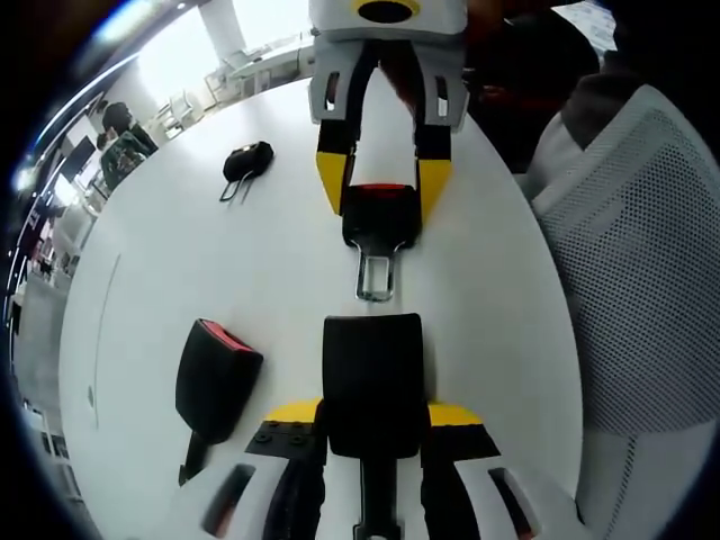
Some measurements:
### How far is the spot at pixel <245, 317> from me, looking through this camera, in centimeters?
15.3 cm

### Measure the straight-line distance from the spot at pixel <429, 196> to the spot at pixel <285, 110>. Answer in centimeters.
32.7 cm

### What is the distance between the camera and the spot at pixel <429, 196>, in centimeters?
14.5 cm

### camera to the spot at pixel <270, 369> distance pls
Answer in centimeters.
13.7 cm

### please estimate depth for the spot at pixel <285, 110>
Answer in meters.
0.292 m

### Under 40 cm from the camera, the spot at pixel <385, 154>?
Yes

